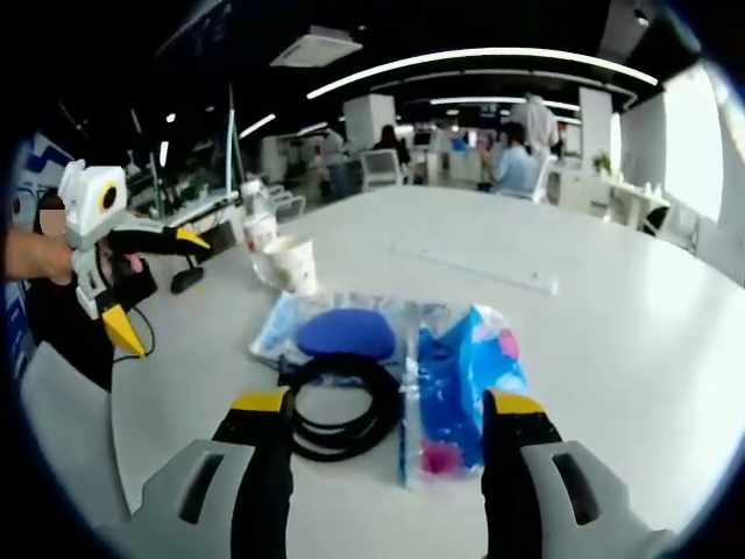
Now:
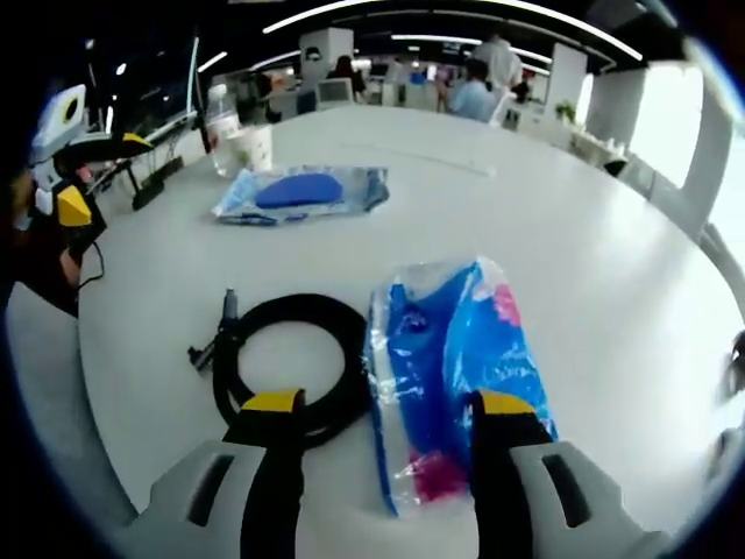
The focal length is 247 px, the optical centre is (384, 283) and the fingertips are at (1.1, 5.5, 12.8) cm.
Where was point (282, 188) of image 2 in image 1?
[326, 327]
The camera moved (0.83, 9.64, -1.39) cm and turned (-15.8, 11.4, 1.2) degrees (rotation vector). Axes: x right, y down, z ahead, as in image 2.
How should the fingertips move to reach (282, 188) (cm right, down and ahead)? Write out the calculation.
Same point in image 1: (326, 327)
Lens distortion: too large to triangulate
Depth by eye: about 27.1 cm
Right of the camera: about -12.6 cm
Down from the camera: about -11.8 cm
Offset = (right, down, depth) - fingertips = (-12.6, -11.8, 27.1) - (1.1, 5.5, 12.8) = (-13.7, -17.3, 14.3) cm
Is that point where the fingertips would close? no
